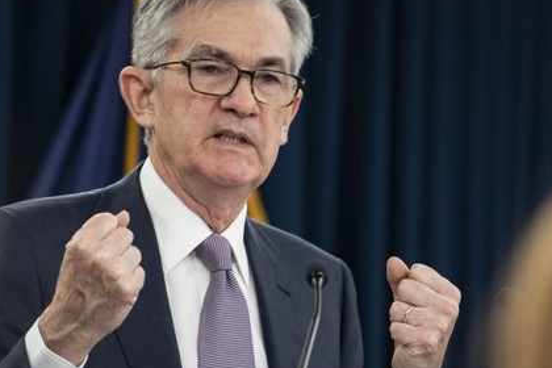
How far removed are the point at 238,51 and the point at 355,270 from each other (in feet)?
12.4

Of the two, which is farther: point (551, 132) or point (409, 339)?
point (551, 132)

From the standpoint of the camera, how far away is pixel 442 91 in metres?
10.8

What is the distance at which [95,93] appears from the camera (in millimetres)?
9184

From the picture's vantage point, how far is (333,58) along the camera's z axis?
10401mm

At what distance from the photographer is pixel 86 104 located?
916 cm

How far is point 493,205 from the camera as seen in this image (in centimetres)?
1101

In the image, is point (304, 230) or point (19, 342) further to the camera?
point (304, 230)

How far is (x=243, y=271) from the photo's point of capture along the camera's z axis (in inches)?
260

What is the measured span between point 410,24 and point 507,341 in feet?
28.3

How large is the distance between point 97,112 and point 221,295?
9.41 ft

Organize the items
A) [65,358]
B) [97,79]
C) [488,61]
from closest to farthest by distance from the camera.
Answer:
[65,358], [97,79], [488,61]

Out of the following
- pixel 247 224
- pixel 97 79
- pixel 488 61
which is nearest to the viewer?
pixel 247 224

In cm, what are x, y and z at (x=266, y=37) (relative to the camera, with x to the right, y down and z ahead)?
(-2, -33, 676)

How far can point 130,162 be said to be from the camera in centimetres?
902

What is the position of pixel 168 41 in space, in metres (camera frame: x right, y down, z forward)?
(-0.24, -0.33, 6.83)

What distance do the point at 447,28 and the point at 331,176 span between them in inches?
33.8

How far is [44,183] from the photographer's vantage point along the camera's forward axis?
8.84m

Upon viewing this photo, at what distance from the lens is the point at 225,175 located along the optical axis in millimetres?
6484

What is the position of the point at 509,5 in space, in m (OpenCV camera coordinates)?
(0.87, -0.67, 11.19)

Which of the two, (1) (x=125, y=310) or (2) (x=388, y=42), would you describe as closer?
(1) (x=125, y=310)

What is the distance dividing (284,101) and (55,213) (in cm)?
67

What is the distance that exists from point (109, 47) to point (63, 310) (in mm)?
4054
